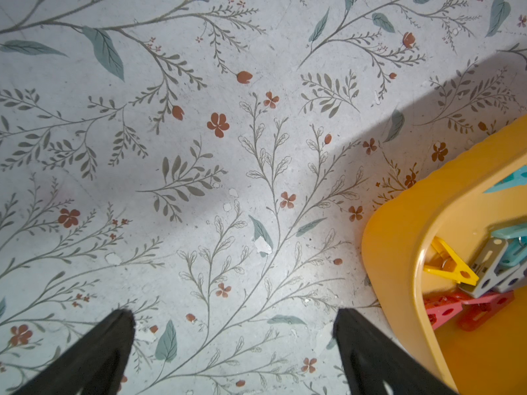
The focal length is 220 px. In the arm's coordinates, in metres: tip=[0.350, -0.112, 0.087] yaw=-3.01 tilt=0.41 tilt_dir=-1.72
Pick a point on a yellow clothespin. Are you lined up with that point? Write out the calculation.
Yellow clothespin: pixel (447, 266)
Spot straight below the gripper: (232, 254)
Offset right in the picture ≈ 0.185 m
Offset up in the picture ≈ -0.015 m
Picture right, in the arm's axes = (cos(yaw), sin(yaw)) = (cos(-3.01), sin(-3.01)) = (-0.991, -0.131)
Picture up, in the arm's axes = (-sin(yaw), cos(yaw)) = (0.131, -0.991)
Move = offset right × picture right + offset up × picture up = 0.185 × (-0.991, -0.131) + (-0.015) × (0.131, -0.991) = (-0.185, -0.009) m
Goal = tip + move = (0.350, -0.112) + (-0.185, -0.009) = (0.165, -0.121) m
Distance to move = √((-0.185)² + (-0.009)²) = 0.185 m
Lined up (within 0.02 m)? 0.185 ≥ 0.02, so no
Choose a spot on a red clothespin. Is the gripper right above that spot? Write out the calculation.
Red clothespin: pixel (480, 311)
Spot straight below the gripper: (232, 254)
Offset right in the picture ≈ 0.224 m
Offset up in the picture ≈ -0.057 m
Picture right, in the arm's axes = (cos(yaw), sin(yaw)) = (cos(-3.01), sin(-3.01)) = (-0.991, -0.131)
Picture up, in the arm's axes = (-sin(yaw), cos(yaw)) = (0.131, -0.991)
Move = offset right × picture right + offset up × picture up = 0.224 × (-0.991, -0.131) + (-0.057) × (0.131, -0.991) = (-0.229, 0.027) m
Goal = tip + move = (0.350, -0.112) + (-0.229, 0.027) = (0.121, -0.085) m
Distance to move = √((-0.229)² + 0.027²) = 0.231 m
Lined up (within 0.02 m)? 0.231 ≥ 0.02, so no
